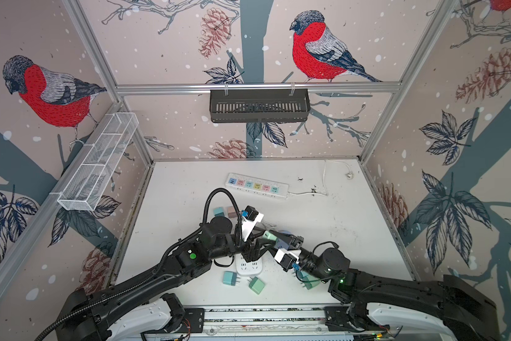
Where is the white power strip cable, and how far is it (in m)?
(336, 161), 1.200 m
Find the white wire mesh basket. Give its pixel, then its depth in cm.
(92, 179), 74.5 cm
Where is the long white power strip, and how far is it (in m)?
(255, 185), 1.088 m
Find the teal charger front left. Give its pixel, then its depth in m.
(230, 278), 0.820 m
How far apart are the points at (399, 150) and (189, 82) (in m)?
0.944
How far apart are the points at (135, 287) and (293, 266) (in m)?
0.363
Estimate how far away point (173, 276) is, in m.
0.501
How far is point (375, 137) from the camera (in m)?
1.140
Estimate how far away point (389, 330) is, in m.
0.724
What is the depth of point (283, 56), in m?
0.882
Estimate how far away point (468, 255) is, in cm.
67.0
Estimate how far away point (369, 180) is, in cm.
119.5
